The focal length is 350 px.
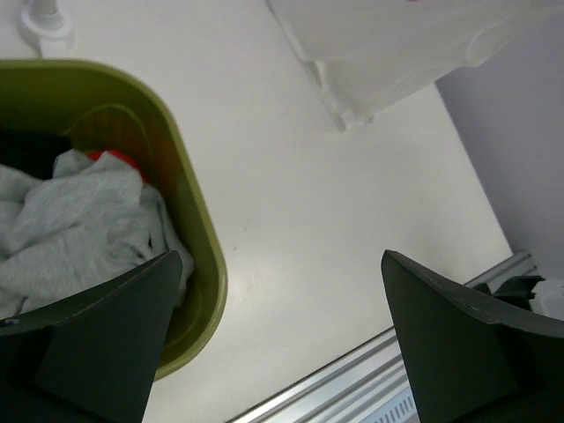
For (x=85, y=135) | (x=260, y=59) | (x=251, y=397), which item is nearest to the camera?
(x=85, y=135)

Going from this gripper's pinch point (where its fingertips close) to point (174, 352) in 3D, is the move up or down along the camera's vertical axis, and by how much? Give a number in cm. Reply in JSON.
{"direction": "down", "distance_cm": 9.4}

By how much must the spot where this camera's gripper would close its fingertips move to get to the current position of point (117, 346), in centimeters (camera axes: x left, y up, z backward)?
(4.4, -1.9, 5.5)

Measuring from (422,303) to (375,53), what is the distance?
1.852ft

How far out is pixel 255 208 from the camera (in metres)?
0.523

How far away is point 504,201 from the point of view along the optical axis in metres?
0.830

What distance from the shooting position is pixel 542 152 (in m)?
0.745

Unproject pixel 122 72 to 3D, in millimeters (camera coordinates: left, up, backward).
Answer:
(146, 130, -309)

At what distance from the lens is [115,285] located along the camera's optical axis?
0.337ft

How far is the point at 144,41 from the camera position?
522mm

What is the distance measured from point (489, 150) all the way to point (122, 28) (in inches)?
32.10

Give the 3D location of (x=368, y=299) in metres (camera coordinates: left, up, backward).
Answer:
(-0.139, -0.135, -0.567)

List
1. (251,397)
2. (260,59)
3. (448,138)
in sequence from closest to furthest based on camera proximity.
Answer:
(251,397) → (260,59) → (448,138)

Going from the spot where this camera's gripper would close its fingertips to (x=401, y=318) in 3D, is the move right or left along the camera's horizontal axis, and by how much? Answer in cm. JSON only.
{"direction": "right", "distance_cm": 4.5}

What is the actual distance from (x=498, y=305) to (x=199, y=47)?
0.596 m

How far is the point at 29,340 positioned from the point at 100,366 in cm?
2.8

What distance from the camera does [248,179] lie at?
532mm

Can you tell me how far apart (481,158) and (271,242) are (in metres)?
0.635

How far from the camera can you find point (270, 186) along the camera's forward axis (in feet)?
1.790

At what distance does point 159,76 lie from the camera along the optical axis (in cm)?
51.5

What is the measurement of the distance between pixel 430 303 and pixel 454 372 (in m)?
0.020

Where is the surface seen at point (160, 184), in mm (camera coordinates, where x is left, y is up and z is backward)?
(136, 36, -380)

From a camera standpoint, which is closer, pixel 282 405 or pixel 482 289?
pixel 282 405

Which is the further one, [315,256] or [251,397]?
[315,256]

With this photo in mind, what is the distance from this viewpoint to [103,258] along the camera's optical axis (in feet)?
0.924

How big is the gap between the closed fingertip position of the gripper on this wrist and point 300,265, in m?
0.384

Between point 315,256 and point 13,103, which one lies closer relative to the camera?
point 13,103
